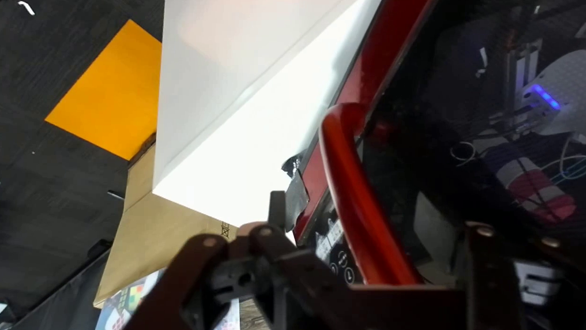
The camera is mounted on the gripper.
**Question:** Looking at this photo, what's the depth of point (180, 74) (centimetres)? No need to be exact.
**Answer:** Approx. 42 centimetres

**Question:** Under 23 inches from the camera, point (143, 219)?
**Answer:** Nope

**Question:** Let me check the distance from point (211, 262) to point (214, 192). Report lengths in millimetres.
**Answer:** Approx. 248 millimetres

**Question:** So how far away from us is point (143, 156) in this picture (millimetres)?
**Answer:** Approx. 1511 millimetres

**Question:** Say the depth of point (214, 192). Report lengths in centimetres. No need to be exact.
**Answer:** Approx. 35 centimetres

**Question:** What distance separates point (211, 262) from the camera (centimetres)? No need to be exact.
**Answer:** Approx. 10 centimetres

